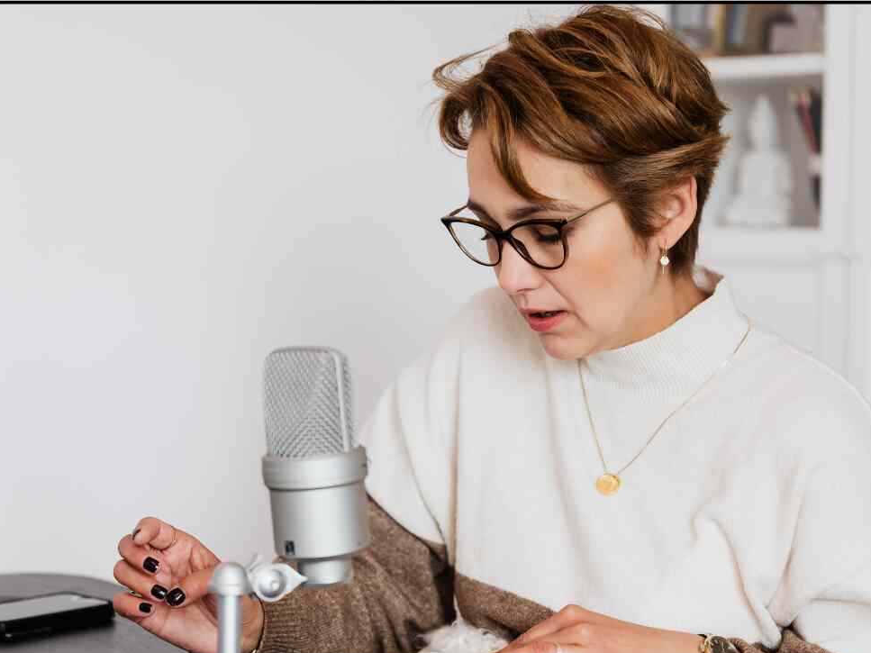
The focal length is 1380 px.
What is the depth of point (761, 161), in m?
3.457
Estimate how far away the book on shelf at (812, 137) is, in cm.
330.7
